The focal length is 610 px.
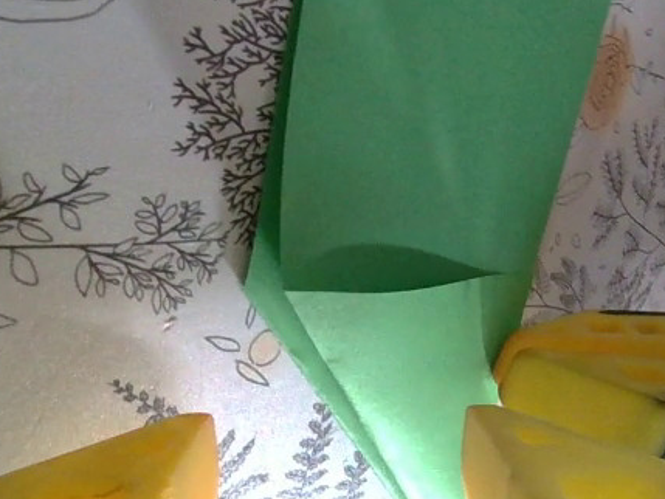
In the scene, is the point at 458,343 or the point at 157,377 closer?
the point at 157,377

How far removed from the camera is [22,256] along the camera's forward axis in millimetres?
75

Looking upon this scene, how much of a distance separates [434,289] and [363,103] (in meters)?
0.050

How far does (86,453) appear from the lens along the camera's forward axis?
7.8 centimetres

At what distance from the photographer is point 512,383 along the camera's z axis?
0.151m

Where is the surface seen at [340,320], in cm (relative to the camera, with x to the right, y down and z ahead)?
(0.2, 1.4, 12.0)

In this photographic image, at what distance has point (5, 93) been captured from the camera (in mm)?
68

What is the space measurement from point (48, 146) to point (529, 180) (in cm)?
11.8

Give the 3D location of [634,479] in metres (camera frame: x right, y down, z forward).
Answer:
(0.035, 0.026, 0.070)

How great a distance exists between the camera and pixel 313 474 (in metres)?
0.132

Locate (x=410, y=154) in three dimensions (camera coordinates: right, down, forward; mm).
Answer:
(15, -19, 118)

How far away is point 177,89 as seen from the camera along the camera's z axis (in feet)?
0.269

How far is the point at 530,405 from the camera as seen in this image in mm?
147

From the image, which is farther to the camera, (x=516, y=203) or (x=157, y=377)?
(x=516, y=203)

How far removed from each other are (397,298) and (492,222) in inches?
1.39

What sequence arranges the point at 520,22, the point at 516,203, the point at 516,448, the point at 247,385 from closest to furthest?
the point at 516,448 → the point at 247,385 → the point at 520,22 → the point at 516,203

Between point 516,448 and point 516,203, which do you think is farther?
point 516,203

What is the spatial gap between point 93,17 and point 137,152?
0.018 meters

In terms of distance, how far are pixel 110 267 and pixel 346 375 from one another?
0.060 meters

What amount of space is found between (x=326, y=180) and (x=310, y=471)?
0.211 feet

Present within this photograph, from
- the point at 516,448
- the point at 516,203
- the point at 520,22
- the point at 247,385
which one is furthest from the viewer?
the point at 516,203

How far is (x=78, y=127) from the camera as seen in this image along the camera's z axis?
2.94 inches

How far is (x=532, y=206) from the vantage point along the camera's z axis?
15.9cm
